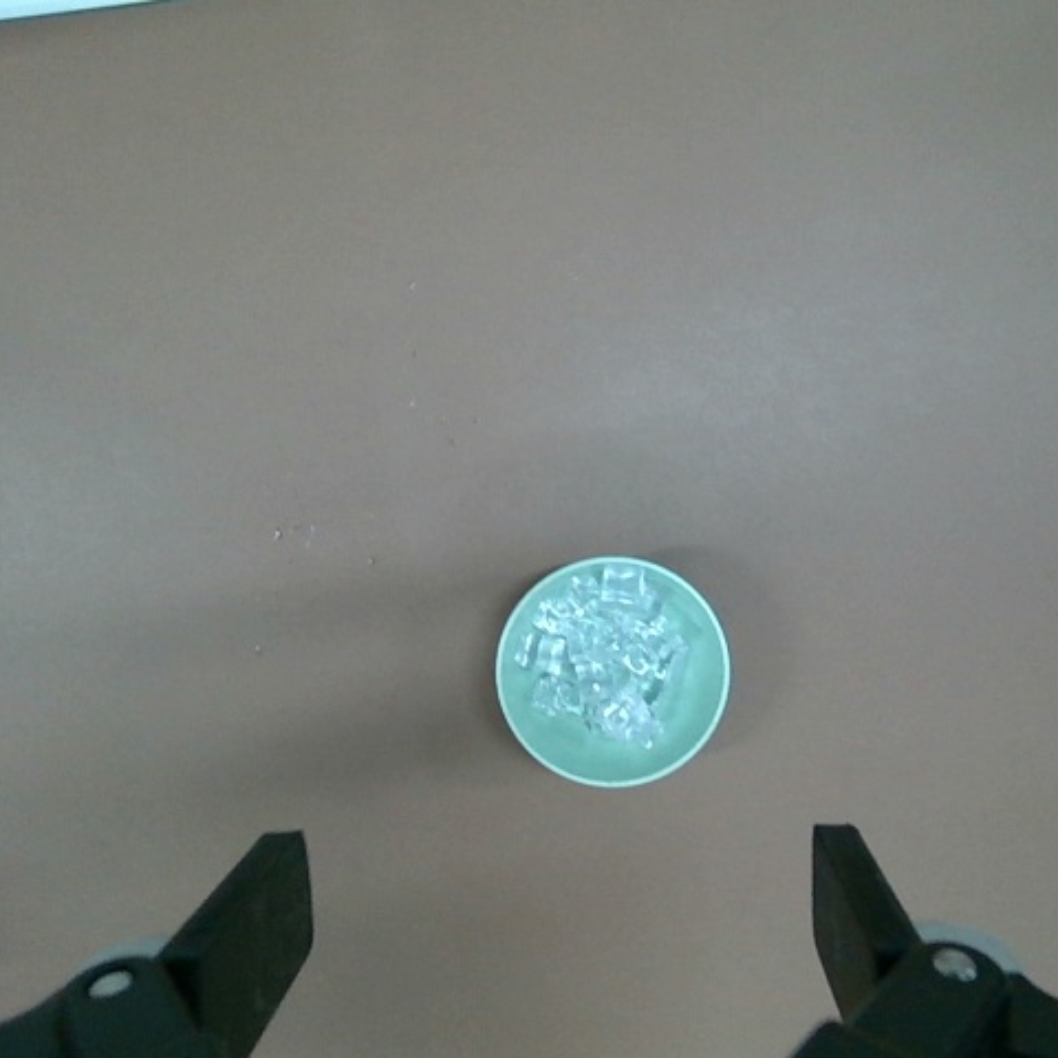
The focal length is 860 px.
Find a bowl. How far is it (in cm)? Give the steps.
Location: (560, 743)
Endpoints: (497, 671), (730, 671)
Span in pixels = 730 - 497 = 233 px
Real span: about 13.6 cm
Distance from the camera = focal length * real span / span in pixels = 860 * 13.6 / 233 = 50.2 cm
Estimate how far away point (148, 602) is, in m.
0.54
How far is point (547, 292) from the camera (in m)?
0.53
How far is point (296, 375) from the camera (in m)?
0.53
